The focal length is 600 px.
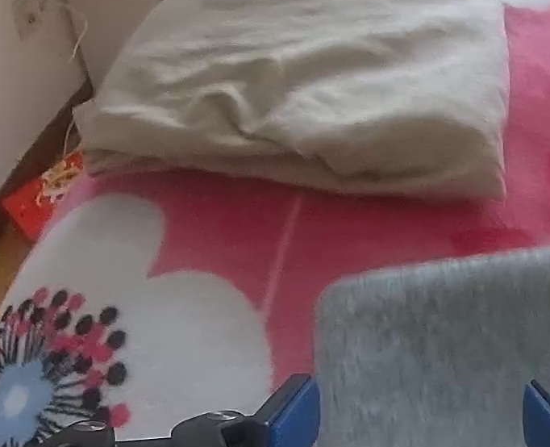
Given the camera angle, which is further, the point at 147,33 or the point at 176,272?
the point at 147,33

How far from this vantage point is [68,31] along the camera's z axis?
4.573 feet

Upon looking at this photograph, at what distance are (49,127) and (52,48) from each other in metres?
0.186

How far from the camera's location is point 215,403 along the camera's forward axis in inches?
9.21

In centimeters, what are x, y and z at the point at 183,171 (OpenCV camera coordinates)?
(-5.3, -3.0, 34.7)

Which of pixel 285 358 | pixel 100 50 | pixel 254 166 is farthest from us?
pixel 100 50

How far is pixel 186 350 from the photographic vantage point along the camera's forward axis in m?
0.256

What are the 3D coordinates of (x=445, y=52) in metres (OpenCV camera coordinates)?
(0.099, -0.104, 0.348)

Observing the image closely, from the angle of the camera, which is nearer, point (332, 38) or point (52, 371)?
point (52, 371)

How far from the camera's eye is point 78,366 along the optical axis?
10.34 inches

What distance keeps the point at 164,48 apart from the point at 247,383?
0.225m

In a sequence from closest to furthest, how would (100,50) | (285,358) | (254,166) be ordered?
(285,358)
(254,166)
(100,50)

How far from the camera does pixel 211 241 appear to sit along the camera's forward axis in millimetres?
301

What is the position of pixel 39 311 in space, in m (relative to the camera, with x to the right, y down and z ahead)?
(-0.123, 0.043, 0.294)

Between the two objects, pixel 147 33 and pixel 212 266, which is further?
pixel 147 33

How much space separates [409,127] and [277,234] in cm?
8.2

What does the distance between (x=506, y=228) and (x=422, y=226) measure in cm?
4.1

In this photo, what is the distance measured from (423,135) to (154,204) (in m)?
0.149

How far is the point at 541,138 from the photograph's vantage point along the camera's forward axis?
32.2cm

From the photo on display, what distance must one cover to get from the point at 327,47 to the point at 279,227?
0.115 metres

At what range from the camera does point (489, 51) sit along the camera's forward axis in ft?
1.158

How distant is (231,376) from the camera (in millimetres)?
242

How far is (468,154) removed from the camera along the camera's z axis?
0.279m
